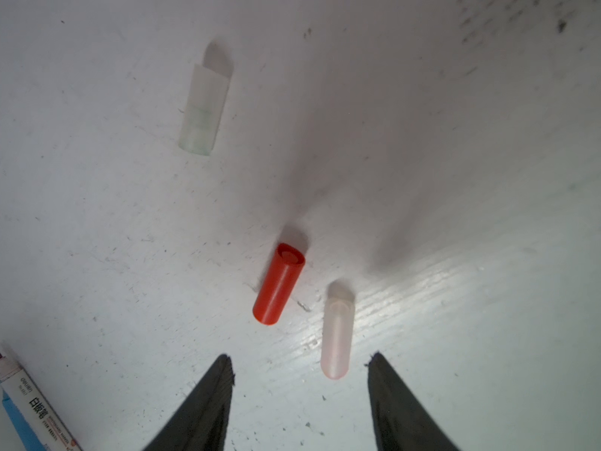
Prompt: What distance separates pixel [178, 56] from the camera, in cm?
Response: Around 12.2 cm

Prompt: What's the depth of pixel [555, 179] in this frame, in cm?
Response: Around 9.6 cm

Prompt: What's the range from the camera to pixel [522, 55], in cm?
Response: Around 9.0 cm

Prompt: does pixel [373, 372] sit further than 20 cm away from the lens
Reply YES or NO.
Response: NO

